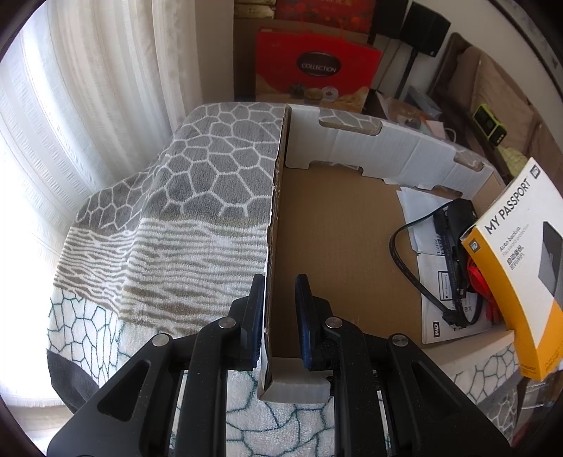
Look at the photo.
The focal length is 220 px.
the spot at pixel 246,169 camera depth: 19 cm.
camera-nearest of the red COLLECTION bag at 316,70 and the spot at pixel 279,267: The spot at pixel 279,267.
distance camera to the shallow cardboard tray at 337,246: 16 cm.
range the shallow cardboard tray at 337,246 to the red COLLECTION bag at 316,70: 52 cm.
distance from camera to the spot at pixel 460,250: 14 cm.
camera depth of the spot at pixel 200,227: 16 cm.
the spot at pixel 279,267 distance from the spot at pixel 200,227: 7 cm.
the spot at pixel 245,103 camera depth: 25 cm.
